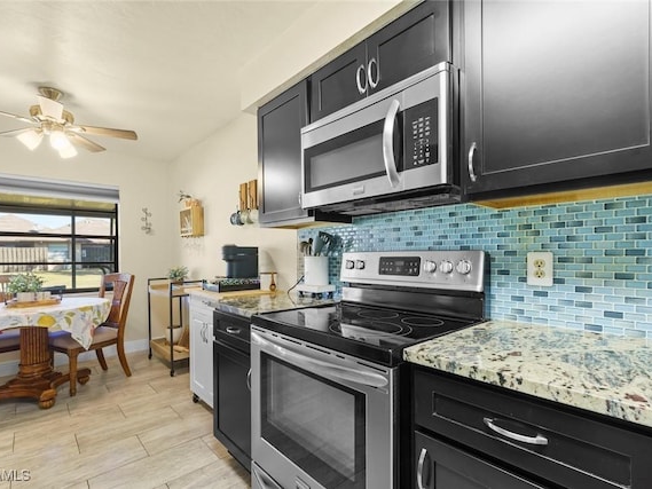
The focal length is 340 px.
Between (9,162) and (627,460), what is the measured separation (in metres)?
4.79

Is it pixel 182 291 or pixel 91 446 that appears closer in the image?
pixel 91 446

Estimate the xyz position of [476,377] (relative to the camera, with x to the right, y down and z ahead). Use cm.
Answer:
(35, 31, 80)

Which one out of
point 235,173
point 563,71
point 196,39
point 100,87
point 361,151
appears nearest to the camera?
point 563,71

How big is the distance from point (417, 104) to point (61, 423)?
300 centimetres

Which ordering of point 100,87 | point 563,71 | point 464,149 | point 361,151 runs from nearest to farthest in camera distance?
point 563,71 → point 464,149 → point 361,151 → point 100,87

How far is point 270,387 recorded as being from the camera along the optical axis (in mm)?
1436

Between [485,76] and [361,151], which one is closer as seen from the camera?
[485,76]

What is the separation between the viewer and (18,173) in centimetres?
339

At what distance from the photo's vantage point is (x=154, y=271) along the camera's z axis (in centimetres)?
429

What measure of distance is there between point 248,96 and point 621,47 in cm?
189

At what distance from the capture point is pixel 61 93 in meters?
2.45

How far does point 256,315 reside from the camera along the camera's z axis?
4.89 feet

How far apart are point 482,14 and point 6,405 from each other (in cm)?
390

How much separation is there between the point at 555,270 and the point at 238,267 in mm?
2112

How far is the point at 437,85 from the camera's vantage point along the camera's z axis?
1131 millimetres

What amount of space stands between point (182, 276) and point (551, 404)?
3.72 meters

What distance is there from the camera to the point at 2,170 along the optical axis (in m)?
3.31

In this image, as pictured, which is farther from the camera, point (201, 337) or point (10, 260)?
point (10, 260)

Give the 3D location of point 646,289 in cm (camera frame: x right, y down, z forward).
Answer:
(96, 13, 104)

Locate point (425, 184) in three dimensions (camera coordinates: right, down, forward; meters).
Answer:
(0.34, -0.20, 1.16)

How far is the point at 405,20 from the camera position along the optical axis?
4.17 ft

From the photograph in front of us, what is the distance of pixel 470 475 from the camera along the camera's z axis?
31.8 inches
